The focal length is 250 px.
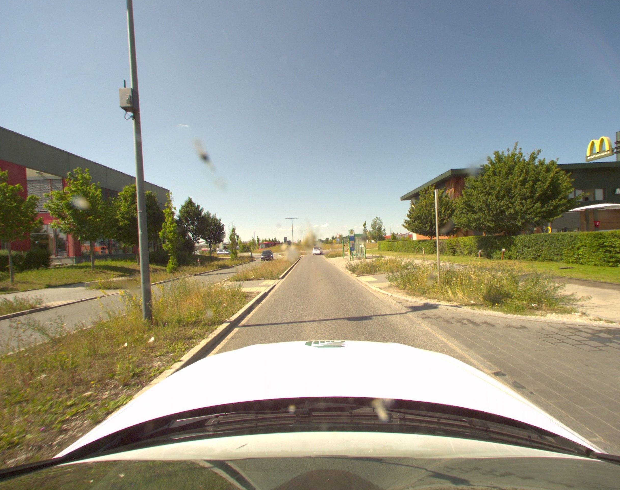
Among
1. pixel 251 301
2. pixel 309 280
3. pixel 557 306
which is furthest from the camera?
pixel 309 280

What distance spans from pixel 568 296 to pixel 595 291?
1642 millimetres

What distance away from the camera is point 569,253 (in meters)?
10.4

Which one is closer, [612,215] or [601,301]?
[601,301]

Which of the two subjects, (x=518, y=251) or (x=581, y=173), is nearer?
(x=518, y=251)

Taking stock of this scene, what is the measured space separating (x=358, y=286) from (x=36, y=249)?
27.4 meters

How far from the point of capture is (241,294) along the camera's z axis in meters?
7.84

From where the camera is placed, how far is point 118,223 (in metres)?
21.5

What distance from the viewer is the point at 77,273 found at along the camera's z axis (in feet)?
63.5

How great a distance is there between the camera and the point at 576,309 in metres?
4.51

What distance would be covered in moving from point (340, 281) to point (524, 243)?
10226mm

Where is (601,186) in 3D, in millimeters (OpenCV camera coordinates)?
(35804, -7106, 28519)

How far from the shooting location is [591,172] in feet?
93.5

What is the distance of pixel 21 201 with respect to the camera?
15.1 m

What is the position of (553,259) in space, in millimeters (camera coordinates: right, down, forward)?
(11730, 674, 11240)

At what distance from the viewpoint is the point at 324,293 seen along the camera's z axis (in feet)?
27.3

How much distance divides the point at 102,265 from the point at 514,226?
1294 inches

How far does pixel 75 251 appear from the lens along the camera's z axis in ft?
87.7

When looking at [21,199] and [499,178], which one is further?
[21,199]

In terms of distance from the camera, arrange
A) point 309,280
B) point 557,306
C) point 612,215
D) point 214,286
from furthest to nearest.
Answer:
point 612,215
point 309,280
point 214,286
point 557,306

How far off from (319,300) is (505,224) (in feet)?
41.3

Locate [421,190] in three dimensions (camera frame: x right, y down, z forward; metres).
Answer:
(11.41, -5.44, 24.47)

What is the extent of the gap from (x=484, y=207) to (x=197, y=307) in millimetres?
14539
